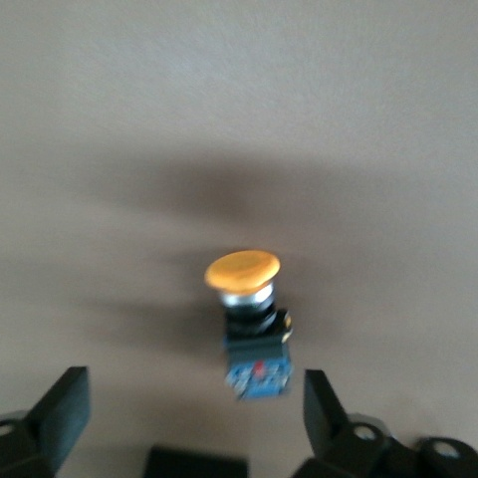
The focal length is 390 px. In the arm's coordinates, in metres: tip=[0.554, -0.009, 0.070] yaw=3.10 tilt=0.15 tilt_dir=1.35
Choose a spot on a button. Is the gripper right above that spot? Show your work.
Button: pixel (248, 319)
Spot straight below the gripper: (209, 308)
Offset right in the picture ≈ 0.023 m
Offset up in the picture ≈ 0.005 m, after correcting for the viewing angle (in raw pixels, the point is below the landing spot)
Picture right, in the arm's axes = (cos(yaw), sin(yaw)) = (cos(3.10), sin(3.10)) = (-0.999, 0.042)
Picture up, in the arm's axes = (-sin(yaw), cos(yaw)) = (-0.042, -0.999)
Move = offset right × picture right + offset up × picture up = 0.023 × (-0.999, 0.042) + 0.005 × (-0.042, -0.999) = (-0.023, -0.004) m
New position = tip + move = (0.554, -0.009) + (-0.023, -0.004) = (0.531, -0.013) m
Length of the move = √((-0.023)² + (-0.004)²) = 0.023 m
Lined up (within 0.02 m)? 0.023 ≥ 0.02, so no
